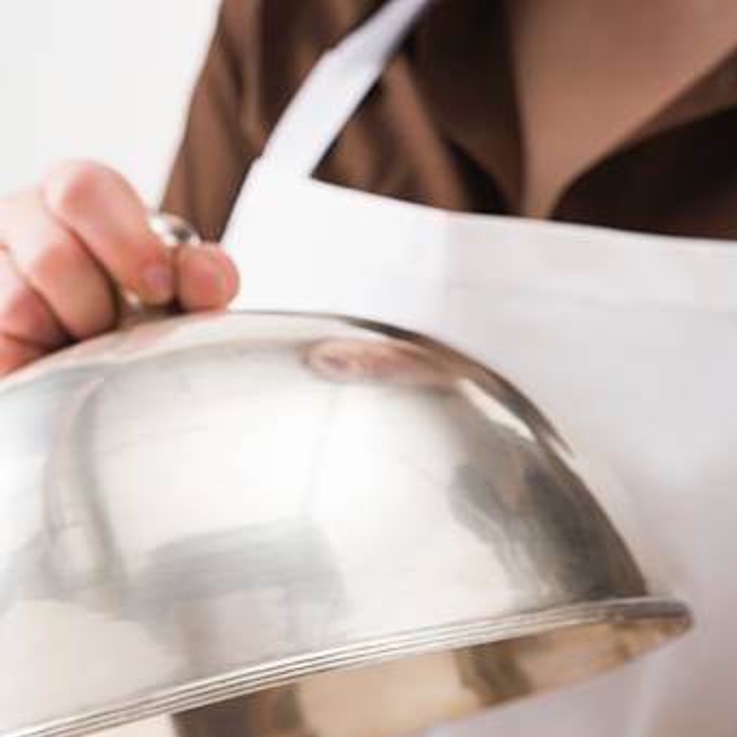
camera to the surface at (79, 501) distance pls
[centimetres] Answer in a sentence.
From the viewpoint of this photo, the surface at (79, 501) is 73.6 centimetres away.
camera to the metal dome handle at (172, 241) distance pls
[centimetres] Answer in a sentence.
From the viewpoint of this photo, the metal dome handle at (172, 241) is 86.3 centimetres away.
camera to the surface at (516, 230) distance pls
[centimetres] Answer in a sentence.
From the viewpoint of this photo, the surface at (516, 230) is 108.6 centimetres away.
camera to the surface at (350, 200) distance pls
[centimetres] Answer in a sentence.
From the viewpoint of this photo, the surface at (350, 200) is 113.5 centimetres away.
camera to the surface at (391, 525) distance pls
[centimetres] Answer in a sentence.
From the viewpoint of this photo, the surface at (391, 525) is 73.3 centimetres away.
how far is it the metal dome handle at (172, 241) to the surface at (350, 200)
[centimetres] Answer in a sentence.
The distance of the metal dome handle at (172, 241) from the surface at (350, 200) is about 28.5 centimetres.
